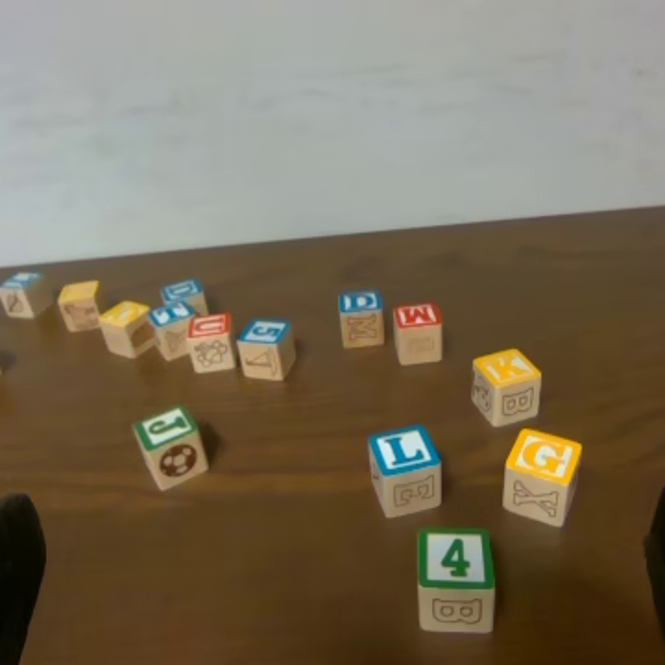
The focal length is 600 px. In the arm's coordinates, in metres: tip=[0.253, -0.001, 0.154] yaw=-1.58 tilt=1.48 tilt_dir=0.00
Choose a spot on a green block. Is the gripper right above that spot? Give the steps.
Green block: at (455, 566)
Spot straight below the gripper: below the image
Offset right in the image ≈ 0.033 m
Offset up in the image ≈ 0.099 m
Image right, in the arm's axes = (cos(yaw), sin(yaw)) = (cos(-1.58), sin(-1.58)) = (-0.009, -1.000)
Image up, in the arm's axes = (-sin(yaw), cos(yaw)) = (1.000, -0.009)
Move = offset right * image right + offset up * image up = 0.033 * (-0.009, -1.000) + 0.099 * (1.000, -0.009) = (0.099, -0.034) m
Goal = tip + move = (0.253, -0.001) + (0.099, -0.034) = (0.352, -0.035) m
Length of the move = sqrt(0.099^2 + (-0.034)^2) = 0.105 m
Lined up (within 0.02 m)? 0.105 >= 0.02, so no
